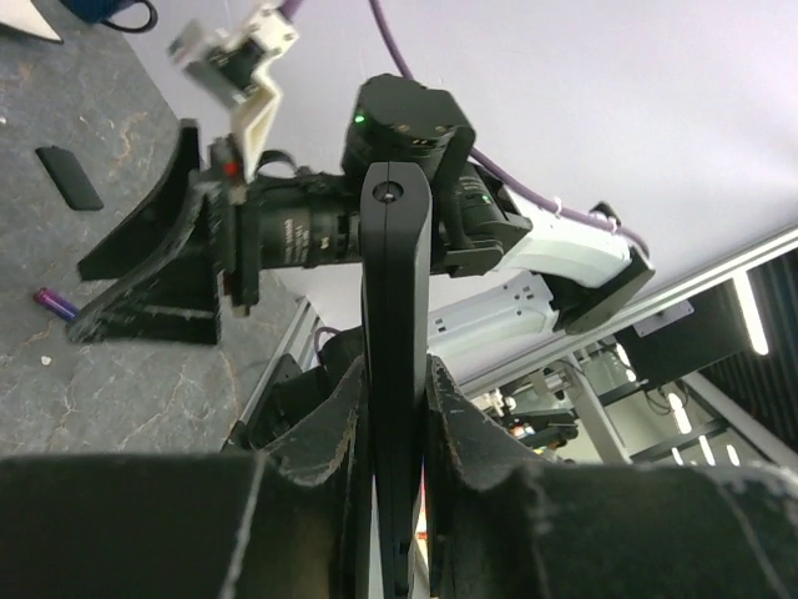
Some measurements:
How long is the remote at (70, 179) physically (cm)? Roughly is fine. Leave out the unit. 6
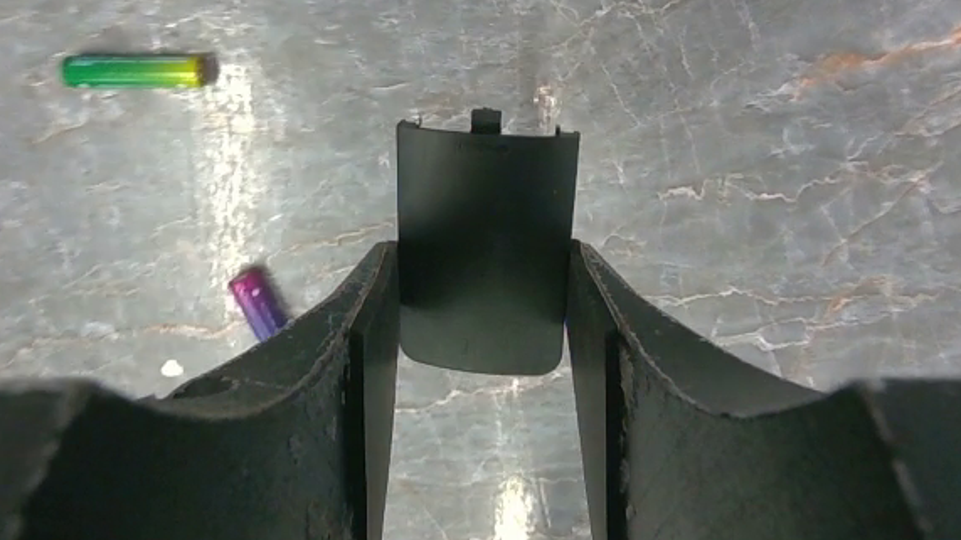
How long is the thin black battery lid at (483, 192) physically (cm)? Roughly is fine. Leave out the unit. 6
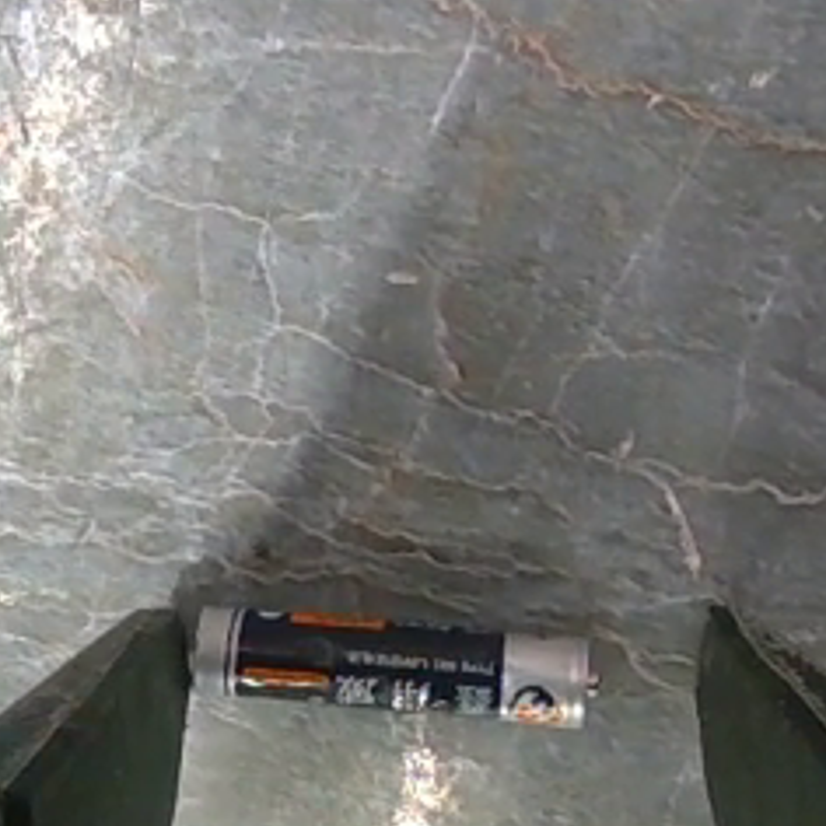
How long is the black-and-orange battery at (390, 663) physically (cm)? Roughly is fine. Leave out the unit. 4
